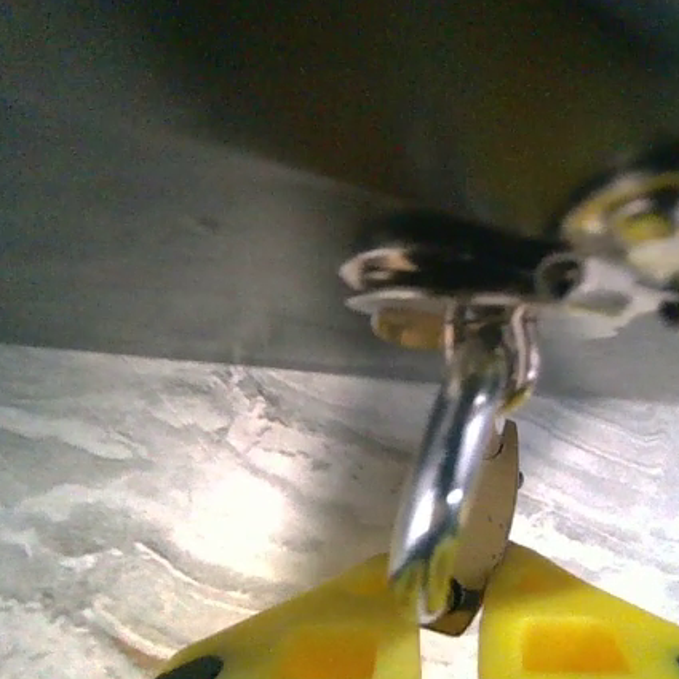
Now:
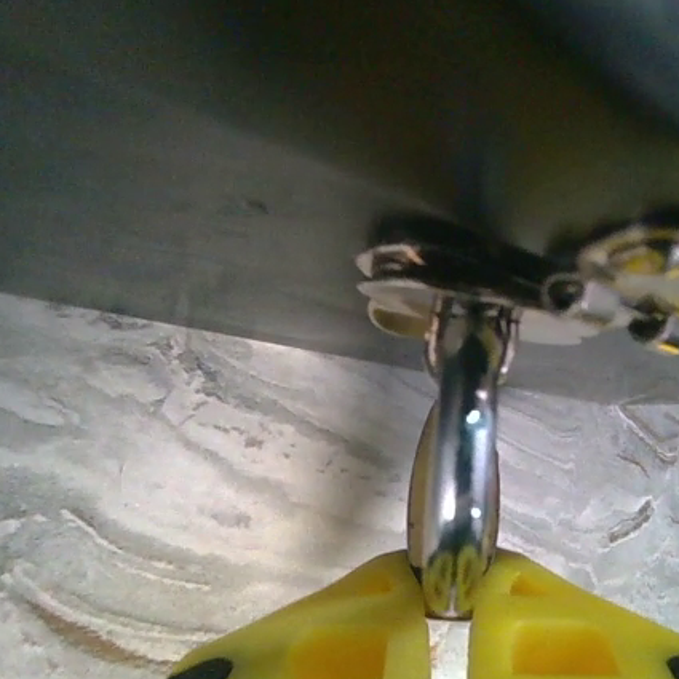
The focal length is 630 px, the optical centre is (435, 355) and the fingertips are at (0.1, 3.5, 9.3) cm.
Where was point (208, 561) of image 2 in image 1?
[282, 589]
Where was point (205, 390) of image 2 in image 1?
[268, 415]
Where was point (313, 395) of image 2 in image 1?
[378, 414]
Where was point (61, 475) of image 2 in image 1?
[133, 508]
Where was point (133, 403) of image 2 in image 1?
[198, 432]
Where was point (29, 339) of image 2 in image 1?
[95, 376]
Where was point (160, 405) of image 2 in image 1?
[224, 433]
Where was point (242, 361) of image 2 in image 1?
[302, 384]
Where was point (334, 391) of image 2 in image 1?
[399, 408]
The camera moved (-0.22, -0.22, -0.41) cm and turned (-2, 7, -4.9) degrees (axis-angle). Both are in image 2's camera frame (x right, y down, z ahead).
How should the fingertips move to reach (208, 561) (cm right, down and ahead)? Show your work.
Same point in image 1: (282, 589)
Lens distortion: small
Corrected for the turn = (282, 589) rotated by (2, -7, 4.9) degrees = (181, 556)
Shift in x = 181 − 208 = -27 px
Pixels from centre = 181 − 435 = -254 px
Depth = (focal length × move right − pixels from centre × move ahead) ÷ shift = (630 × (-0.22) − (-254) × (-0.41)) ÷ (-27) = (-138.6 − 104.14) ÷ (-27) = -242.74 ÷ (-27) = 9.0 cm
Right of the camera = (x − centre x) × depth ÷ focal length = (208 − 435) × 9.0 ÷ 630 = -3.2 cm
Down from the camera = (y − centre y) × depth ÷ focal length = (561 − 355) × 9.0 ÷ 630 = 2.9 cm
Offset = (right, down, depth) − fingertips = (-3.2, 2.9, 9.0) − (0.1, 3.5, 9.3) = (-3.3, -0.6, -0.3) cm
Between the fingers? maybe
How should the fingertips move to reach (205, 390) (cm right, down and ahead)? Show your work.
Same point in image 1: (268, 415)
Lens distortion: small
Corrected for the turn = (268, 415) rotated by (2, -7, 4.9) degrees = (179, 376)
Shift in x = 179 − 205 = -26 px
Pixels from centre = 179 − 435 = -256 px
Depth = (focal length × move right − pixels from centre × move ahead) ÷ shift = (630 × (-0.22) − (-256) × (-0.41)) ÷ (-26) = (-138.6 − 104.96) ÷ (-26) = -243.56 ÷ (-26) = 9.4 cm
Right of the camera = (x − centre x) × depth ÷ focal length = (205 − 435) × 9.4 ÷ 630 = -3.4 cm
Down from the camera = (y − centre y) × depth ÷ focal length = (390 − 355) × 9.4 ÷ 630 = 0.5 cm
Offset = (right, down, depth) − fingertips = (-3.4, 0.5, 9.4) − (0.1, 3.5, 9.3) = (-3.5, -3.0, 0.1) cm
Between the fingers? no
